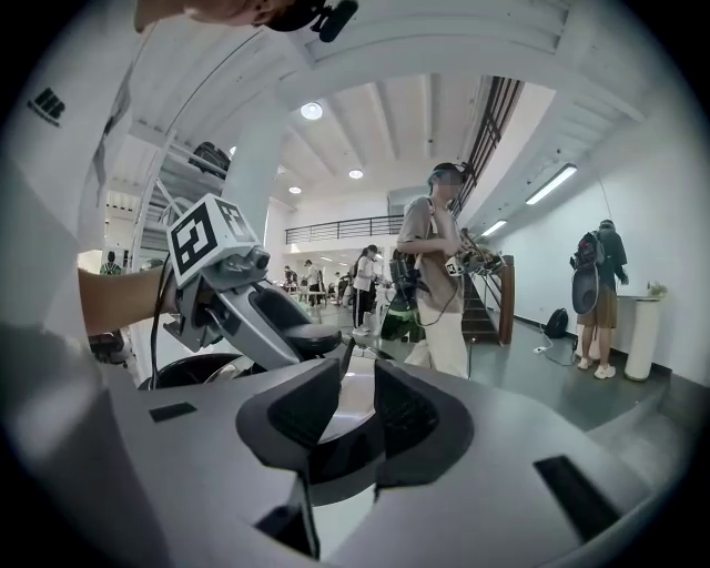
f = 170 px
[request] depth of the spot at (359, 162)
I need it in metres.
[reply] It's about 6.272 m away.
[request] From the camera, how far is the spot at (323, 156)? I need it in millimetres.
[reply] Maybe 5780 mm.
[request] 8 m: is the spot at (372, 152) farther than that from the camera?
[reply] no
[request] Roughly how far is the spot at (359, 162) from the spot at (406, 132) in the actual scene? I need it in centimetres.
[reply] They're about 227.8 cm apart.
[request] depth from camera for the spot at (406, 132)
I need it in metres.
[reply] The spot at (406, 132) sits about 4.678 m away.
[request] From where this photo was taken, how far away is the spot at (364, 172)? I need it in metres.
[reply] Roughly 6.694 m from the viewpoint.
